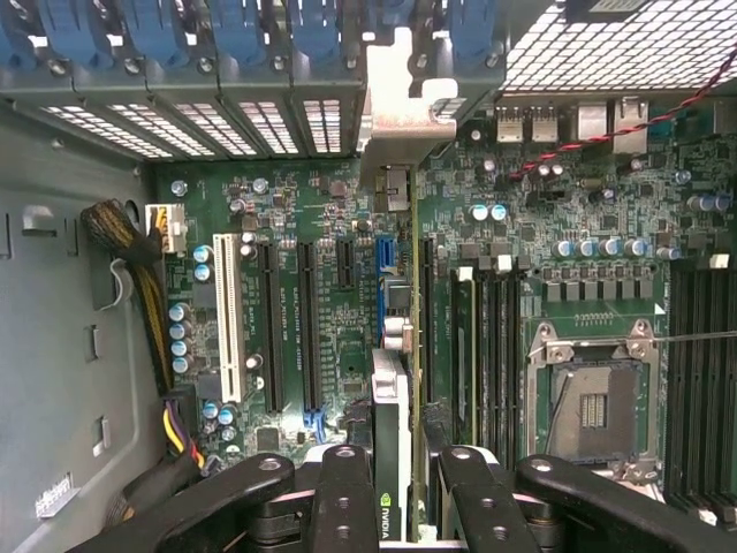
point [693, 476] rearward offset from the blue clips at [232, 28] ... 15 centimetres
distance between point [609, 332] and the blue clips at [232, 28] ... 24 centimetres
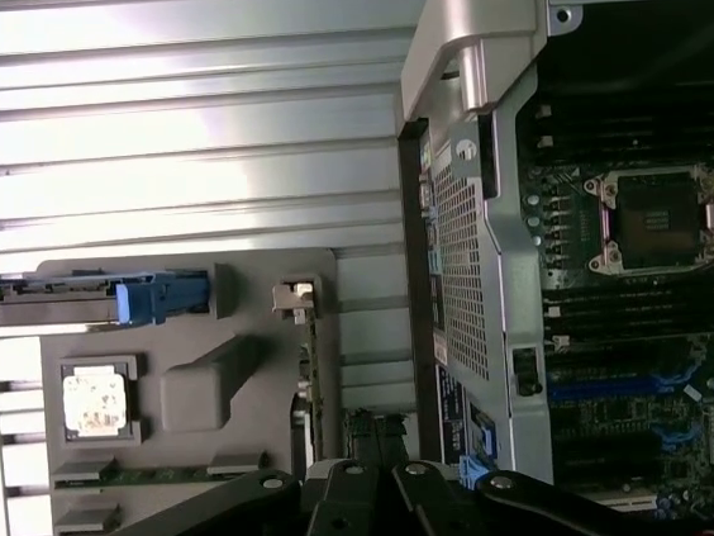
distance between the gpu at [308, 378] and the case wall at [469, 227] ... 13 centimetres
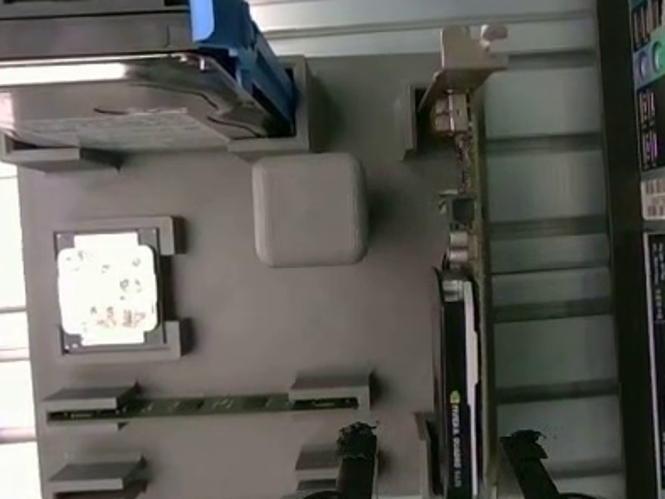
distance between the gpu at [459, 364] and point [623, 371] ... 11 centimetres
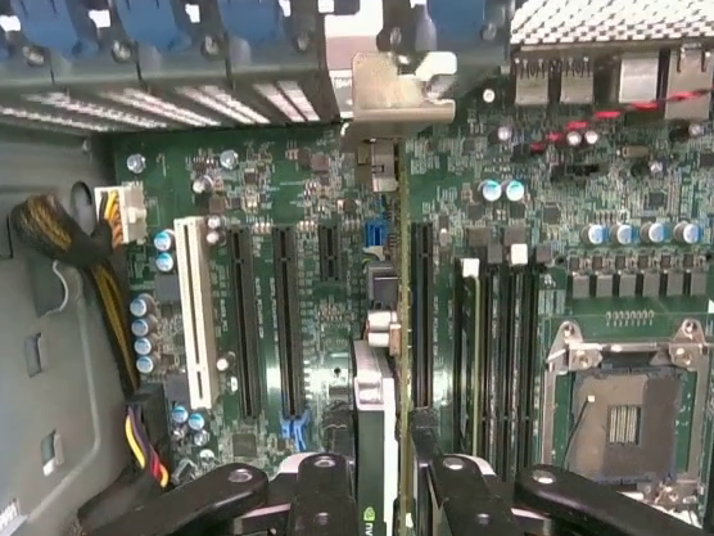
distance between point [620, 234] and the gpu at [376, 472] ... 15 centimetres
